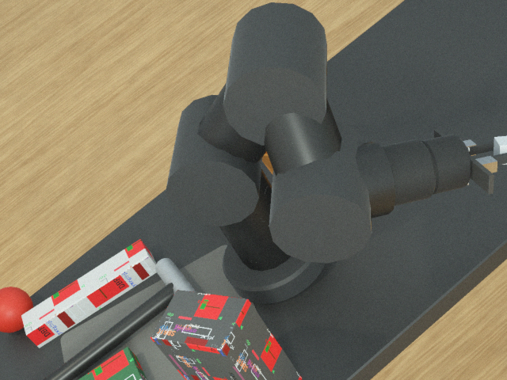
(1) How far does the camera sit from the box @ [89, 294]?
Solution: 4.1 feet
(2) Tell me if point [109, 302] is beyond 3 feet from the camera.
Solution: yes
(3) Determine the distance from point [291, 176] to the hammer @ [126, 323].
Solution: 1.3 feet
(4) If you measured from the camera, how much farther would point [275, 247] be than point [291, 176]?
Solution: 0.6 feet
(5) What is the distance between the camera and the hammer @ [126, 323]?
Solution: 3.9 feet
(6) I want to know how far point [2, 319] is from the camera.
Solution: 4.2 feet
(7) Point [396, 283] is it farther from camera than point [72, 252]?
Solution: no
